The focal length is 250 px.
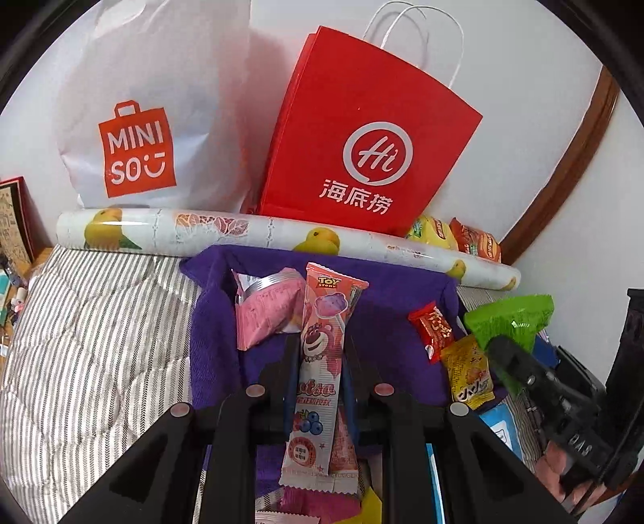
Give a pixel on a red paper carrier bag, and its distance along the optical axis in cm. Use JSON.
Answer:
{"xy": [362, 153], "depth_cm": 25.2}

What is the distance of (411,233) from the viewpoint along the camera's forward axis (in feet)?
1.27

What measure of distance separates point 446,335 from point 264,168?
1.091ft

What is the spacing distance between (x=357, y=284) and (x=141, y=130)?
238 millimetres

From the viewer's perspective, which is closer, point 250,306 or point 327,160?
point 250,306

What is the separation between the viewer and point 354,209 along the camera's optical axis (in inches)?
12.37

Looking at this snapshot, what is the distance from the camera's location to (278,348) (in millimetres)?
216

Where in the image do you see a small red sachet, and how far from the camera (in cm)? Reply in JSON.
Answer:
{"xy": [435, 331], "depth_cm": 27.2}

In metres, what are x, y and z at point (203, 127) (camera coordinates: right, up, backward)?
(-0.104, 0.137, -0.179)

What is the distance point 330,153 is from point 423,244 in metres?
0.19

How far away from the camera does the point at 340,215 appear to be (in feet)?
1.04

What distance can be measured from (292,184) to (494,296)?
478mm

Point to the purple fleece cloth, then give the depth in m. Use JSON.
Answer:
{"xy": [395, 290], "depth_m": 0.316}

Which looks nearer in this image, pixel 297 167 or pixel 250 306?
pixel 250 306

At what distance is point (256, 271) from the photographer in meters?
0.25

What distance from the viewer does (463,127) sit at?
0.23 metres

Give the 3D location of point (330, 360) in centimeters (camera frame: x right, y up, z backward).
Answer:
(0.6, -3.6, -10.3)

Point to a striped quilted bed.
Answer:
[101,331]

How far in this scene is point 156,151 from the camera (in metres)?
0.18

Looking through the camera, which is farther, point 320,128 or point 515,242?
point 515,242

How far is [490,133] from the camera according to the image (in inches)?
13.22

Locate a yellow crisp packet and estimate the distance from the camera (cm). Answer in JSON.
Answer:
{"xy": [469, 373], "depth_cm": 20.3}

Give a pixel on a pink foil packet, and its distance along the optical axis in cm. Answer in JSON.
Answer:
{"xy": [266, 312], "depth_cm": 19.6}
